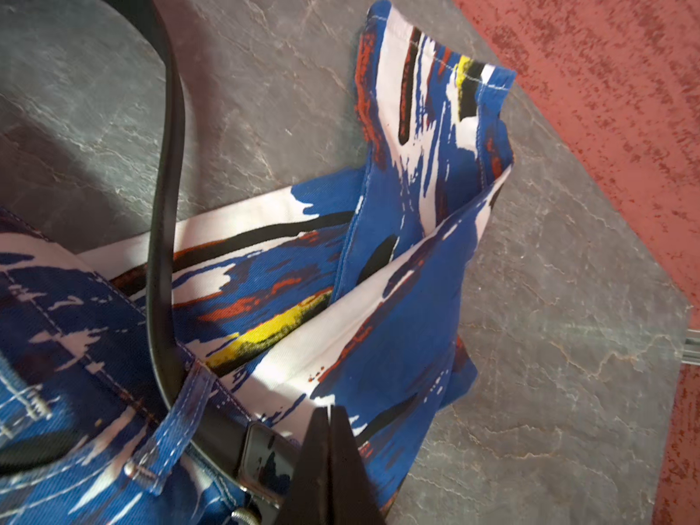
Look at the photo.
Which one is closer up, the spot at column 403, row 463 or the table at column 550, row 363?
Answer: the spot at column 403, row 463
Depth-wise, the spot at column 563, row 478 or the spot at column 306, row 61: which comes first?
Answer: the spot at column 306, row 61
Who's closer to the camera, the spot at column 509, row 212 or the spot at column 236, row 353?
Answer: the spot at column 236, row 353
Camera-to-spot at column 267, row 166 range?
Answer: roughly 0.193 m
